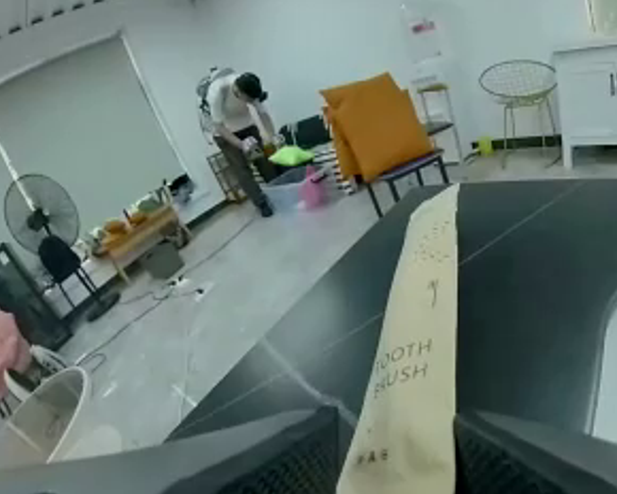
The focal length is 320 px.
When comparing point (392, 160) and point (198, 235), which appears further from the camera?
point (198, 235)

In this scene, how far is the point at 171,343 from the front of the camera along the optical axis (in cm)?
196.3

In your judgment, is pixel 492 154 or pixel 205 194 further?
pixel 205 194

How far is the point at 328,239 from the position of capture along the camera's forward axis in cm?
224.7

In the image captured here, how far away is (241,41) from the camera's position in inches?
145.24

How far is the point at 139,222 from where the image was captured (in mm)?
3480

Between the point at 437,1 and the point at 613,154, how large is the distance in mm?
1790

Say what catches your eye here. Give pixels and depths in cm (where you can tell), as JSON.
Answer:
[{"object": "toothbrush packet", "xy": [411, 348]}, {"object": "dark counter", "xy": [554, 250], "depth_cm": 17.3}]

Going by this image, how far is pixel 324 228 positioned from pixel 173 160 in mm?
2666

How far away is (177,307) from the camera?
7.774ft

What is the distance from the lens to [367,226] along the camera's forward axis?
85.41 inches

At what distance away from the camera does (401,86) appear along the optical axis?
105.62 inches

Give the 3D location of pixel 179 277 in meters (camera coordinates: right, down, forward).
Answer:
(-1.139, 0.265, 2.851)

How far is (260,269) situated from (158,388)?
3.303 feet

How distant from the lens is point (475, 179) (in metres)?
2.074

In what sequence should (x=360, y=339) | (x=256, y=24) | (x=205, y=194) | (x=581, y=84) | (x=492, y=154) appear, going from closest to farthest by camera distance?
(x=360, y=339), (x=581, y=84), (x=492, y=154), (x=256, y=24), (x=205, y=194)

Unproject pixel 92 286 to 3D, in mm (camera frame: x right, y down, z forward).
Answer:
(-2286, 393, 3231)

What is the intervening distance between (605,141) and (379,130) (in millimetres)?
1427
